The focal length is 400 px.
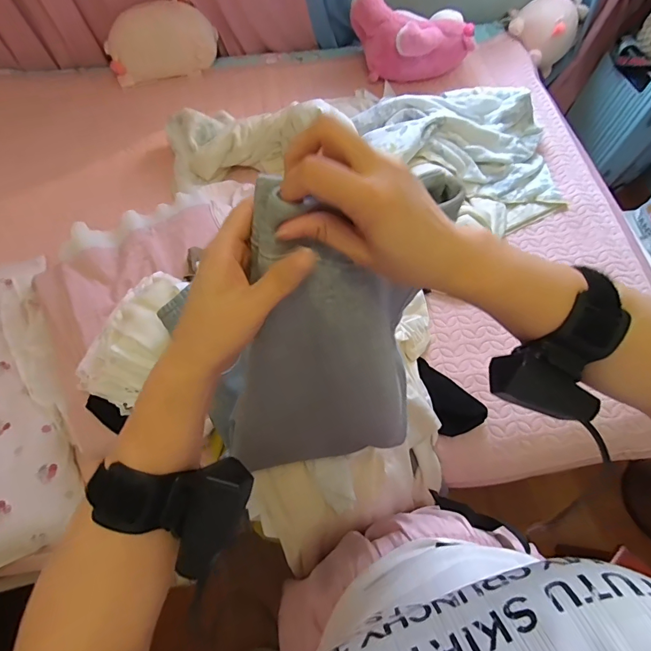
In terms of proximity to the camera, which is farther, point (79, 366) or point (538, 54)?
point (538, 54)

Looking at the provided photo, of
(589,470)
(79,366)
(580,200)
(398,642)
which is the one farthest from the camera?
(589,470)

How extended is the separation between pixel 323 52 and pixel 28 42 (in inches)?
37.50

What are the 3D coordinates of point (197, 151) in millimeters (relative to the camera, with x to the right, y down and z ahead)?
(-369, -501, 1128)

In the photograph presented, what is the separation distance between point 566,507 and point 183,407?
1.368m

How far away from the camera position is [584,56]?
1470 mm

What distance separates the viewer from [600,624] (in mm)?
191

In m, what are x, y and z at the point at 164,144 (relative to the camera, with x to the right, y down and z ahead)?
(-0.489, -0.550, 1.192)

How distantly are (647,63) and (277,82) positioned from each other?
126.2 cm

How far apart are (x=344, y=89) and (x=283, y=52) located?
0.278m

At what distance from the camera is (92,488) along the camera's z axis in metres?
0.252

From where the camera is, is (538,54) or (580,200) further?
(538,54)

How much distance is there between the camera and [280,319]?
0.297 m

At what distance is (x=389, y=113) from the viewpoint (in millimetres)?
1117

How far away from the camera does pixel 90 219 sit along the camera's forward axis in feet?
3.607

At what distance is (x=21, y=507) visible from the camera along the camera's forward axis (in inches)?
30.20

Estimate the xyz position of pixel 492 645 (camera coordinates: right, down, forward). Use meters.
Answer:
(0.083, 0.159, 0.203)

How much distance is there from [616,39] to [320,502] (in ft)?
5.966

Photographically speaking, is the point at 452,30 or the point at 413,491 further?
the point at 452,30

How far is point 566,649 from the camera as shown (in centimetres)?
18.8

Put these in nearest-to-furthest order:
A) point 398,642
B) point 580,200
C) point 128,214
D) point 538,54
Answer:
point 398,642, point 128,214, point 580,200, point 538,54

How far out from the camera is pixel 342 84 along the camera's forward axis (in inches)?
52.74

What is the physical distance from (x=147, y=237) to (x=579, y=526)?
146.6 cm
